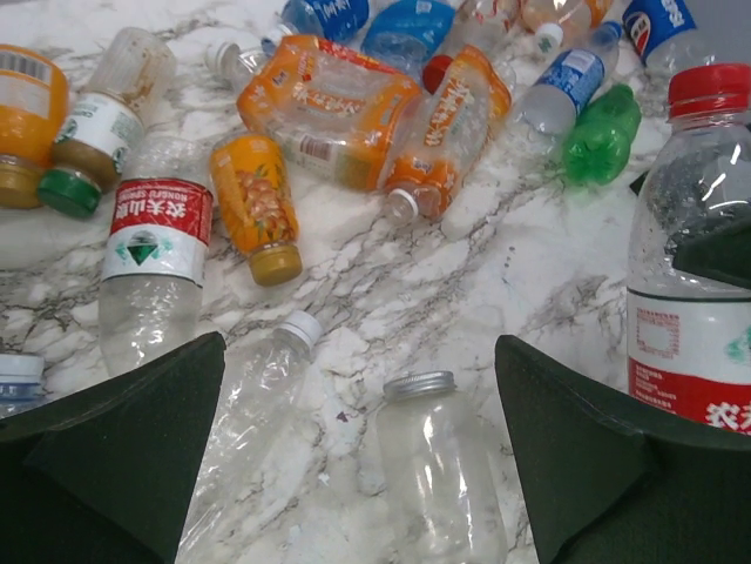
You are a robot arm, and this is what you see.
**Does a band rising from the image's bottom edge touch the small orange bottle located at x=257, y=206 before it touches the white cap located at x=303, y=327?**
No

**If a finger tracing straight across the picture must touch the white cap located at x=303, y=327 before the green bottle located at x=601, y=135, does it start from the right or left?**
Left

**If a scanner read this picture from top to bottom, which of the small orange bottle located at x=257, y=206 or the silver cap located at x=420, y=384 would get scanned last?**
The silver cap

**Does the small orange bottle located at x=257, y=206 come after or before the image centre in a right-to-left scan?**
After

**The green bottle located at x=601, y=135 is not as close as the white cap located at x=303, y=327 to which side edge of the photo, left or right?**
Left

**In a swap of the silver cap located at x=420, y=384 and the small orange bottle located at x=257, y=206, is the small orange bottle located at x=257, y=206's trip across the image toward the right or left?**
Right

